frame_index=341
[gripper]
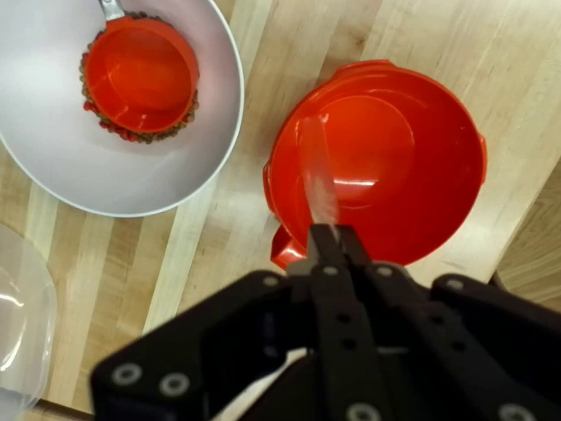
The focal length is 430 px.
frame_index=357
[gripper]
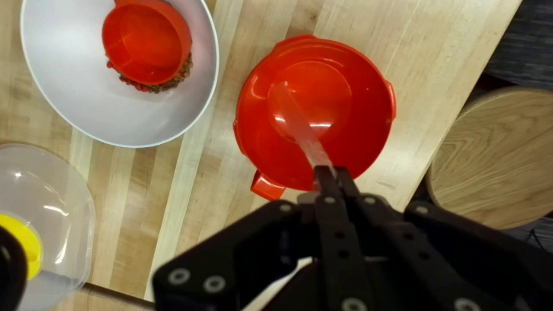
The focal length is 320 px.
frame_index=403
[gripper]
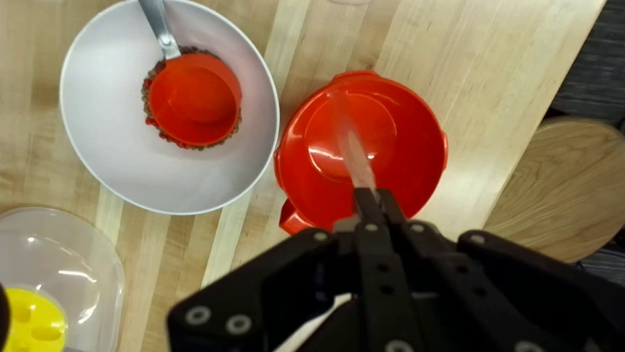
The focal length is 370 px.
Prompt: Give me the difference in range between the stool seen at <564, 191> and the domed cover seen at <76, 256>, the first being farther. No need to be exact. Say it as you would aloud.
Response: thirty-two centimetres

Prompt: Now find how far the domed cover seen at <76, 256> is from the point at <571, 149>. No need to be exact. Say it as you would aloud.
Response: eighty-three centimetres

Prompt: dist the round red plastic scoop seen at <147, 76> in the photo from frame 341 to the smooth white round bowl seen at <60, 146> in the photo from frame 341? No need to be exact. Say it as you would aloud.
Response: nine centimetres

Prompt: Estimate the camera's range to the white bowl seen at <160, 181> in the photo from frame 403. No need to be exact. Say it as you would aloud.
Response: thirty-four centimetres

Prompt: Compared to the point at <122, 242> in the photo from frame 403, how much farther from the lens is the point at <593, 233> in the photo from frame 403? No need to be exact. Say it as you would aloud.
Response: thirty-six centimetres

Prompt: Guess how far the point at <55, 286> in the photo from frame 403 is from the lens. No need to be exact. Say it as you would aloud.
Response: forty-one centimetres

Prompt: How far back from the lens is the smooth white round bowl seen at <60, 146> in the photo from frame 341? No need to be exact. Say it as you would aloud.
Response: thirty-two centimetres

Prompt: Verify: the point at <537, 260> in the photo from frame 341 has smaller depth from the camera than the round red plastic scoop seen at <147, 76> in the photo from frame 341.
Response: no

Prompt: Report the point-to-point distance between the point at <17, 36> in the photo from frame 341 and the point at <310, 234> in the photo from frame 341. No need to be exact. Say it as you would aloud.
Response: twenty-six centimetres

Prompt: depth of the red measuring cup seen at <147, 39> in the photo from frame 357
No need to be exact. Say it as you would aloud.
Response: thirty-one centimetres

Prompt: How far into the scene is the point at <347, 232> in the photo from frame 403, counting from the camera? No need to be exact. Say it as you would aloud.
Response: fourteen centimetres

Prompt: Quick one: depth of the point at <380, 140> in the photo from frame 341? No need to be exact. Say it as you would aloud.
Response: thirty-four centimetres

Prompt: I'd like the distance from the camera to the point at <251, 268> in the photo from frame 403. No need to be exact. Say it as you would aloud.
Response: ten centimetres

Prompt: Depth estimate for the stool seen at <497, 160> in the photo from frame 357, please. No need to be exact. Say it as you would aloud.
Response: sixty-eight centimetres

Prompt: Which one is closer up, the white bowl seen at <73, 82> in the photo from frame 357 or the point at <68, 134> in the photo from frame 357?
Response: the white bowl seen at <73, 82> in the photo from frame 357

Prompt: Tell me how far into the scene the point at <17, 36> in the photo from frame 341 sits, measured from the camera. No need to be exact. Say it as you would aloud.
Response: twenty-eight centimetres

